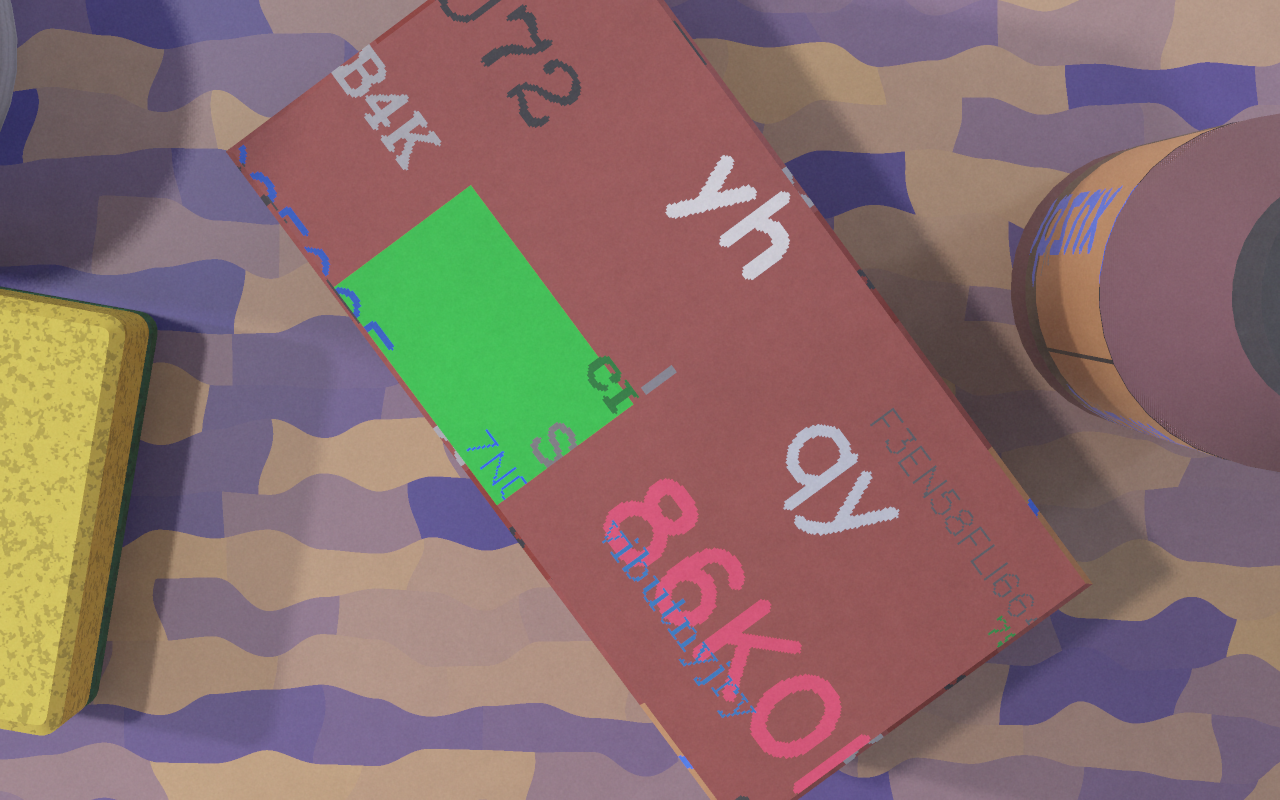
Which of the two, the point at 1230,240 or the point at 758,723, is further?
the point at 758,723

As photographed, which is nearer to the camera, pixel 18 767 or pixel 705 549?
pixel 705 549

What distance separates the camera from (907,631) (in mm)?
316

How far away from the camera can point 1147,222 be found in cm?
29.8

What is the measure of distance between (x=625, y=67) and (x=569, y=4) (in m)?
0.01

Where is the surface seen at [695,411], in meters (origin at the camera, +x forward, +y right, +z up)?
(0.314, 0.007, -0.002)

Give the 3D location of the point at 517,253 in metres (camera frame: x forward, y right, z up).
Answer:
(0.313, -0.016, 0.020)

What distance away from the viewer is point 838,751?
317mm

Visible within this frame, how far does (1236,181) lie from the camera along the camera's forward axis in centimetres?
28.8

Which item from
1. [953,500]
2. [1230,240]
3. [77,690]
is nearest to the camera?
[1230,240]

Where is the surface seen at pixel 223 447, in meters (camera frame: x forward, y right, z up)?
(0.389, -0.069, -0.008)

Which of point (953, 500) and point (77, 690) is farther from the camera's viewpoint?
point (77, 690)

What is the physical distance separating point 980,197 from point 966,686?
3.21 inches

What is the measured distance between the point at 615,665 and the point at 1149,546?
4.55 inches

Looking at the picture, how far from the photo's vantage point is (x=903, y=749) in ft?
1.29

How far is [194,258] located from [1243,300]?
7.30 inches

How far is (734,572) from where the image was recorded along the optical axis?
31.6 centimetres

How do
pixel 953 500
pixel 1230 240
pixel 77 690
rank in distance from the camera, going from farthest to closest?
pixel 77 690
pixel 953 500
pixel 1230 240

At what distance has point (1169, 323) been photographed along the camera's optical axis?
29.1 centimetres

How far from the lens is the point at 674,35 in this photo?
311mm

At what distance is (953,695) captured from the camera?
39.2 centimetres

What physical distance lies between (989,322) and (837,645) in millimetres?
91

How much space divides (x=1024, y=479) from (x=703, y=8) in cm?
9.4
